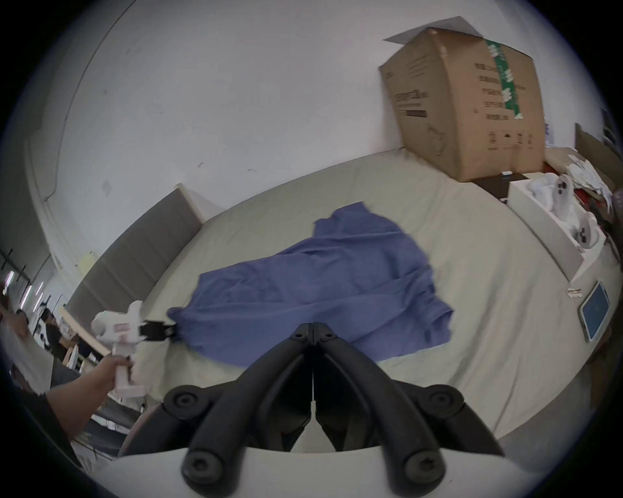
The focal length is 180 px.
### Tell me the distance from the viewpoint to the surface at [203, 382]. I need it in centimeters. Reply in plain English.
It's roughly 26.1 cm from the lens.

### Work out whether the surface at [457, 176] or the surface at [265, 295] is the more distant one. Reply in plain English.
the surface at [457, 176]

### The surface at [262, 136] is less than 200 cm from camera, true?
yes

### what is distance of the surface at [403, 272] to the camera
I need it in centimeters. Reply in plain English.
It's 29.0 cm away.

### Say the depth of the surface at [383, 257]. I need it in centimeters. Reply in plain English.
33.6 cm from the camera.

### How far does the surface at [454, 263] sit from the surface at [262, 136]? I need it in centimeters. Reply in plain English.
I'd say 109.8 cm.

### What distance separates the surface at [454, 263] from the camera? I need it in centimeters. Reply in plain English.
Close to 26.2 cm.

